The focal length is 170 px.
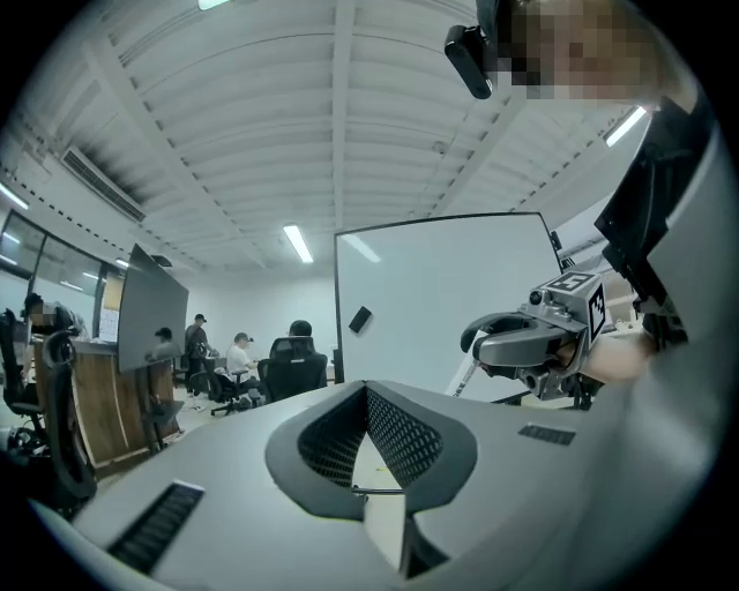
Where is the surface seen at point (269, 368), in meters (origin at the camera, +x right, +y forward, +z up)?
(-0.678, 1.068, -0.555)

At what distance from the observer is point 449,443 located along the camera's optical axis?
51 mm

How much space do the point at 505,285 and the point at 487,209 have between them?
2840 millimetres

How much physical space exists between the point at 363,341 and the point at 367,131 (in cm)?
184.2

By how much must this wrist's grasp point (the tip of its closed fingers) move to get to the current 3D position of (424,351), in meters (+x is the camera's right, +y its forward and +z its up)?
(0.238, 0.582, -0.207)

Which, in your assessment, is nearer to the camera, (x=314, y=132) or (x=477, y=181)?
(x=314, y=132)

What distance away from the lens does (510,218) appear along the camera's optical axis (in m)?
0.74

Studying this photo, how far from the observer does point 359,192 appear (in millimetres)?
2168

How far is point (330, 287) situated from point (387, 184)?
2.50m

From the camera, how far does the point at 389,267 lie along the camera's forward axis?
2.618 feet

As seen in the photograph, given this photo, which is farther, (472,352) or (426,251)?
(426,251)

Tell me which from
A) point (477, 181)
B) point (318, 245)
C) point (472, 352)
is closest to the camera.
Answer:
point (472, 352)

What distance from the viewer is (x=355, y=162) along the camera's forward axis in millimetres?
1684

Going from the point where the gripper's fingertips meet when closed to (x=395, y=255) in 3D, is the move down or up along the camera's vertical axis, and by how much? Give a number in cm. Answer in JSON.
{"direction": "up", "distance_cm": 21.7}

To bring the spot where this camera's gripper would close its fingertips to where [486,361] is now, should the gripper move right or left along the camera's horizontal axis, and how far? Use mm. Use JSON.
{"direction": "right", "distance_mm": 109}

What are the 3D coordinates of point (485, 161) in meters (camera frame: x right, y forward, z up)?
(1.334, 1.448, 1.448)

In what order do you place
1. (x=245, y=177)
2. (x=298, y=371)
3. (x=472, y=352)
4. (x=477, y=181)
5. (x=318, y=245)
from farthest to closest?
(x=318, y=245)
(x=477, y=181)
(x=245, y=177)
(x=298, y=371)
(x=472, y=352)

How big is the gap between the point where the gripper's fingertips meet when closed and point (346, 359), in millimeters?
687

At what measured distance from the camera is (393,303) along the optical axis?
76.0 centimetres

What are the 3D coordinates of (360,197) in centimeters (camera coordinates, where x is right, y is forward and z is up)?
(-7.7, 227.3, 129.7)

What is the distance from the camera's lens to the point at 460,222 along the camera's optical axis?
2.587 ft

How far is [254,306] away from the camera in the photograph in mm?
3580

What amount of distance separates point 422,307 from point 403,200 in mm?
2198

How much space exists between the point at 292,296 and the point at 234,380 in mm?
2101

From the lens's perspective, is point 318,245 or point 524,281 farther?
point 318,245

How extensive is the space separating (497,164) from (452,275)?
2.21 meters

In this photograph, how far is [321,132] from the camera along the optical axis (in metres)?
1.27
